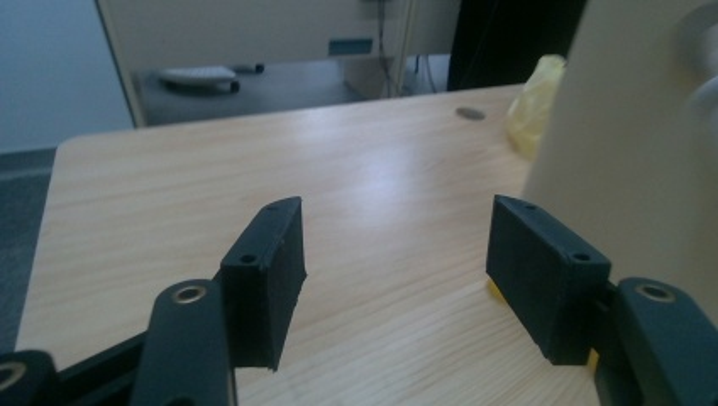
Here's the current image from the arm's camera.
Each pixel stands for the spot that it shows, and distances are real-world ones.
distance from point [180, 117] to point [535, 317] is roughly 1854 mm
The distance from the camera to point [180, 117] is 1671 mm.
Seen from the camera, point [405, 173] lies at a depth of 429 mm.
